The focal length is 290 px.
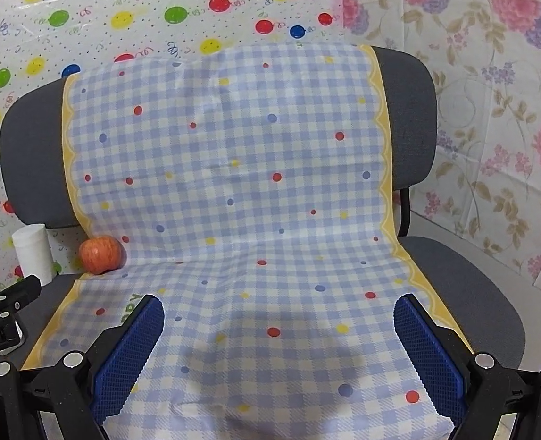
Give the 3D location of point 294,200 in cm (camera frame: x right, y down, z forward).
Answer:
(4.1, -3.3, 50.1)

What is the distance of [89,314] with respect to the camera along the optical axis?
1.183 feet

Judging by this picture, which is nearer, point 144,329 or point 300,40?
point 144,329

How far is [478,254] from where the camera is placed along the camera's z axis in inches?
20.71

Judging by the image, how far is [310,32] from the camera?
0.660m

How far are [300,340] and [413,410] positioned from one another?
154mm

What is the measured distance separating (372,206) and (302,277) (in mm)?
196

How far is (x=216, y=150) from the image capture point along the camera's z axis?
45.5cm

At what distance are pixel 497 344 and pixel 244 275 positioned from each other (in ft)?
1.230

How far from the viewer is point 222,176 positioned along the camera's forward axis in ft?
1.541

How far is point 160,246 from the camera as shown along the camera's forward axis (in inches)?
19.62

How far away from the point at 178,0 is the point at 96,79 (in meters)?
0.277

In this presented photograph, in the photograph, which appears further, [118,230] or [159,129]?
[118,230]

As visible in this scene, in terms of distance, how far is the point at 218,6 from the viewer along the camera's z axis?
0.534 meters

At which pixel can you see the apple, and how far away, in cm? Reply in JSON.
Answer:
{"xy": [100, 254], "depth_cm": 43.6}

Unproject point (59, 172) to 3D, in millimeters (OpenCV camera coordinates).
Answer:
(-377, -83, 413)

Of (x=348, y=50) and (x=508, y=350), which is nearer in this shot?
(x=508, y=350)

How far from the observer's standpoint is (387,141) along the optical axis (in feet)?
1.551
